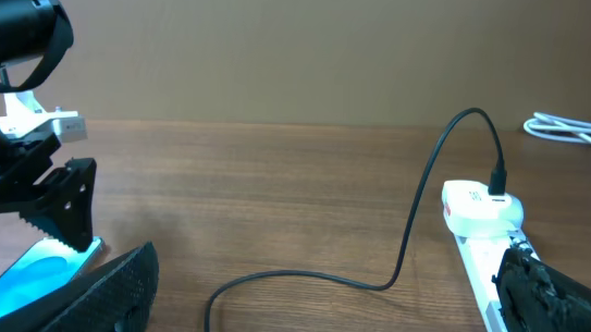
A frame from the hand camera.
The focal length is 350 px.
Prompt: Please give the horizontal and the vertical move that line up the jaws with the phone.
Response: 26 centimeters left and 17 centimeters down

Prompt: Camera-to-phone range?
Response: 33 centimeters

